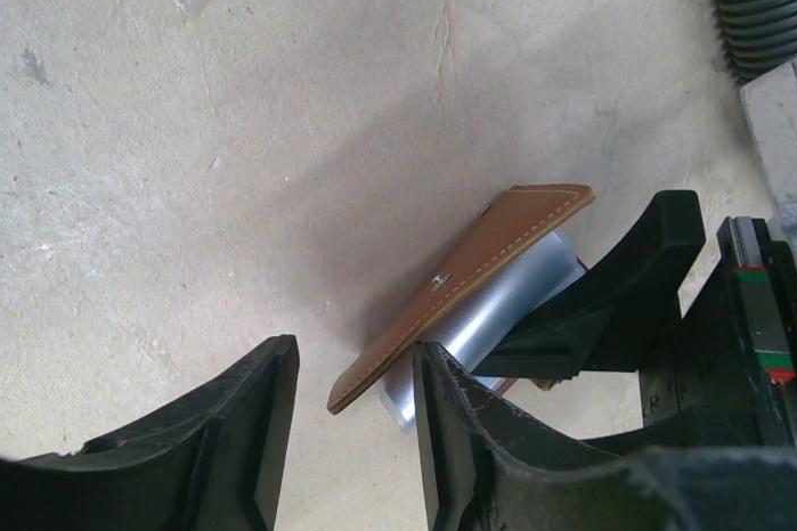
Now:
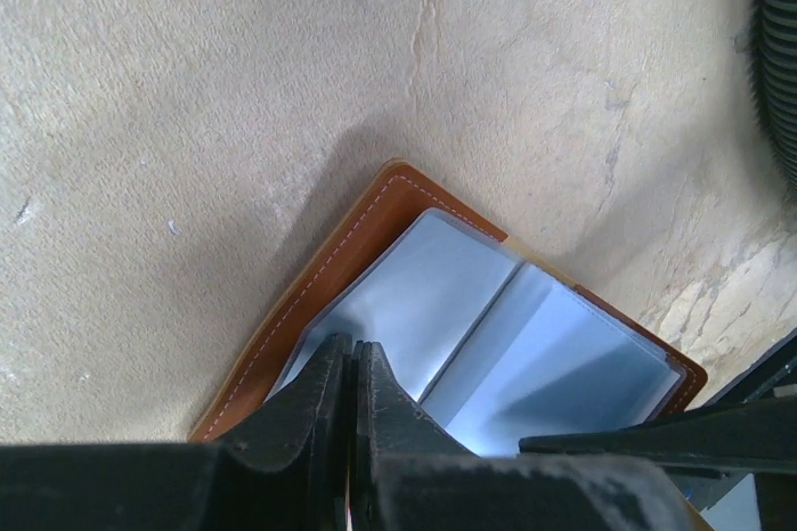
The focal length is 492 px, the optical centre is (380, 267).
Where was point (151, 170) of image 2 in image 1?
[278, 145]
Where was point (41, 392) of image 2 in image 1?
[206, 280]
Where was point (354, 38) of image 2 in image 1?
[398, 68]
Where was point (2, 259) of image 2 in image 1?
[198, 192]
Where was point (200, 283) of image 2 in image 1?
[301, 220]
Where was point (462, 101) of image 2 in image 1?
[475, 108]
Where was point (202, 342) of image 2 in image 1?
[300, 262]
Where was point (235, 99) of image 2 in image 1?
[327, 105]
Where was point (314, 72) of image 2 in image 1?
[374, 89]
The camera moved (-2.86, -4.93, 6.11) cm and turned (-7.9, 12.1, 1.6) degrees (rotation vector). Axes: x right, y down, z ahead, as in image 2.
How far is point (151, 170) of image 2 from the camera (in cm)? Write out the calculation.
Same point in image 1: (278, 145)
Lens distortion: small
Without the rotation = (278, 145) rotated by (7.9, -12.1, -1.6) degrees = (150, 63)
Parallax in y = 63 - 170 = -107 px
Pixels from centre = 63 - 267 = -204 px
Depth = (focal length * move down - pixels from centre * move ahead) / parallax = (492 * (-4.93) - (-204) * 6.11) / (-107) = (-2425.56 - (-1246.44)) / (-107) = -1179.12 / (-107) = 11.0 cm
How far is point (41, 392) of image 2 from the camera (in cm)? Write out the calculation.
Same point in image 1: (206, 280)
Lens distortion: small
Without the rotation = (206, 280) rotated by (7.9, -12.1, -1.6) degrees = (76, 216)
Parallax in y = 216 - 392 = -176 px
Pixels from centre = 216 - 267 = -51 px
Depth = (focal length * move down - pixels from centre * move ahead) / parallax = (492 * (-4.93) - (-51) * 6.11) / (-176) = (-2425.56 - (-311.61)) / (-176) = -2113.95 / (-176) = 12.0 cm
